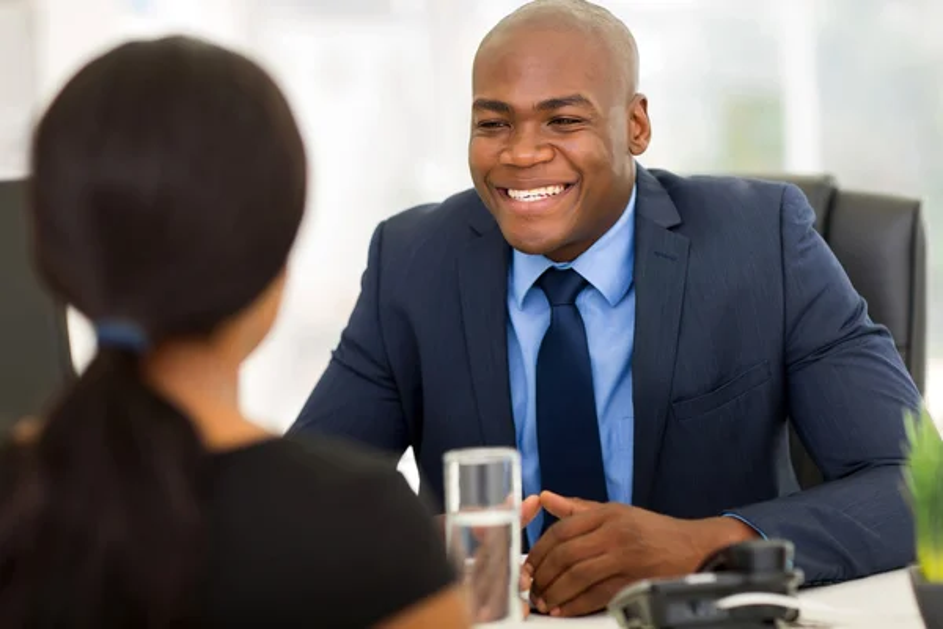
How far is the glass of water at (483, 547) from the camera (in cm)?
245.2
